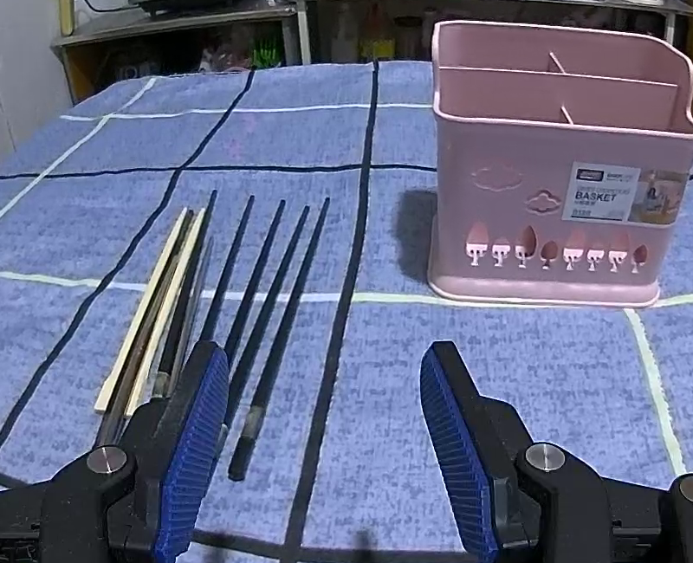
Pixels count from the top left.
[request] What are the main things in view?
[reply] chopsticks, pink basket, blue tablecloth, gripper fingers, shelf
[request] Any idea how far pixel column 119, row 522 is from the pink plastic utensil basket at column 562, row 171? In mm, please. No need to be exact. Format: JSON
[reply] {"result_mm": 244}
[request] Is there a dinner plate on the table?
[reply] No, there is no dinner plate on the table.
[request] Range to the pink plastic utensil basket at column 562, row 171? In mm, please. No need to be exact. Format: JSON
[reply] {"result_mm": 246}
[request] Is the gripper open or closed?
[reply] open
